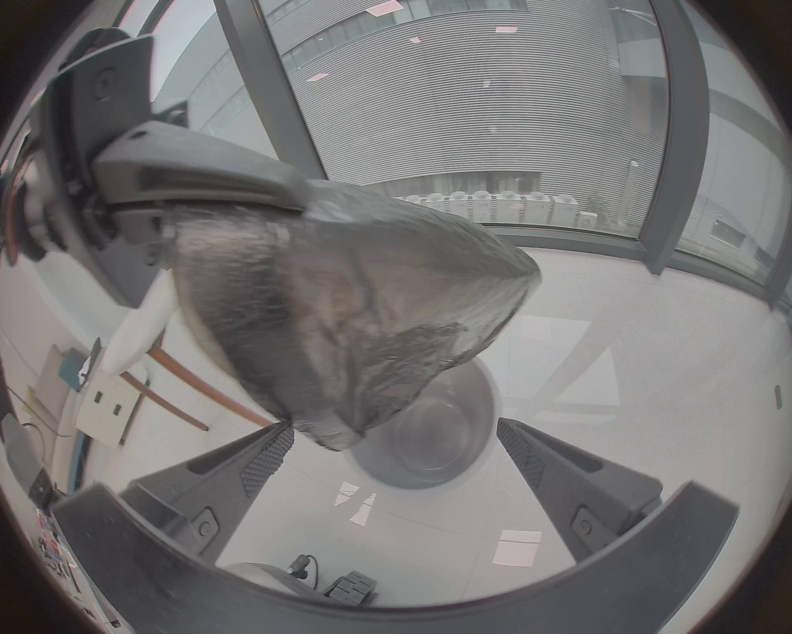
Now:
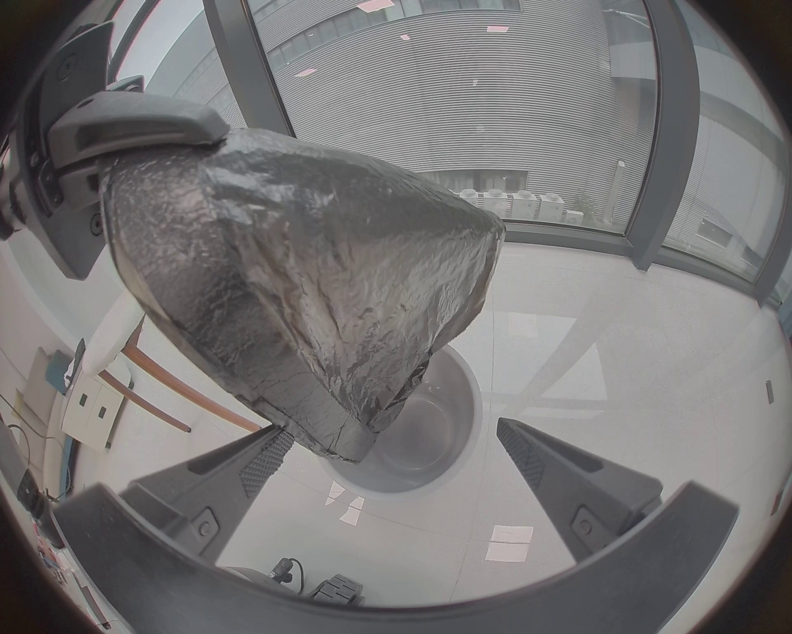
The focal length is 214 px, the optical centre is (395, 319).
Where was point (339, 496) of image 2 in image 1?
[354, 494]
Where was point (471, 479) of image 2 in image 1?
[485, 479]
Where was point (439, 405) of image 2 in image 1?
[454, 407]
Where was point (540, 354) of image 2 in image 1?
[554, 358]
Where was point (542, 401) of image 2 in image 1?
[556, 404]
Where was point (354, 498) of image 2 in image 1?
[369, 497]
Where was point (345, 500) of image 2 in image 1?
[360, 498]
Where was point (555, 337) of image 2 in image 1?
[569, 341]
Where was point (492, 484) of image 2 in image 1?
[506, 485]
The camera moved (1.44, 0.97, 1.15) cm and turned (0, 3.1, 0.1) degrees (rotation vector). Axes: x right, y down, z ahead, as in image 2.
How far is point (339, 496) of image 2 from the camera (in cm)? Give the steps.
Match in image 1: (354, 494)
Lens distortion: too large to triangulate
Estimated depth ≈ 38.6 cm
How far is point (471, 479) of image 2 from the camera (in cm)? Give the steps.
Match in image 1: (485, 479)
Lens distortion: too large to triangulate
Estimated depth ≈ 36.0 cm
